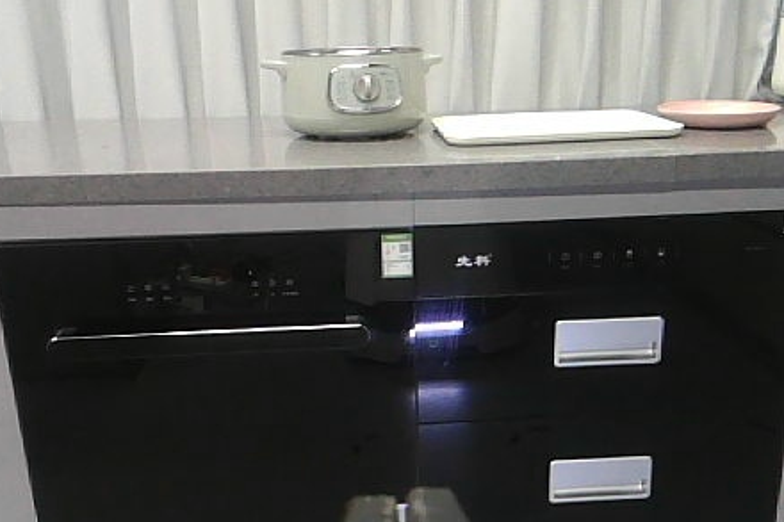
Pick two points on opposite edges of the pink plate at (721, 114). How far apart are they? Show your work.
True size ≈ 18.2 cm
Edge pixels: (661, 114), (774, 114)
Apparent size = 774 - 661 = 113 px
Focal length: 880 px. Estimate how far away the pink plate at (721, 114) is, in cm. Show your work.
Distance = focal length · true size / apparent size = 880 · 18.2 / 113 = 141.7 cm
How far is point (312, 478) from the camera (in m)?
1.340
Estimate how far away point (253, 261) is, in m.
1.199
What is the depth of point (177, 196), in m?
1.162
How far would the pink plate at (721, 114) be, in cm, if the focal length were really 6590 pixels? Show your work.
Distance = focal length · true size / apparent size = 6590 · 18.2 / 113 = 1061.4 cm
